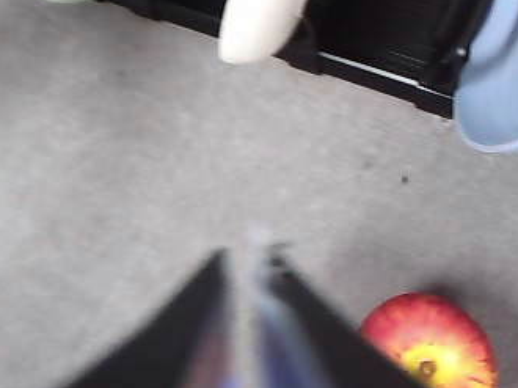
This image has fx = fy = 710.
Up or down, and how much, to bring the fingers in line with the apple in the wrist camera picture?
Down by 14.2 cm

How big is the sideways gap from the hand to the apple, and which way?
Right by 8.5 cm

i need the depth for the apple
Approx. 33.1 cm

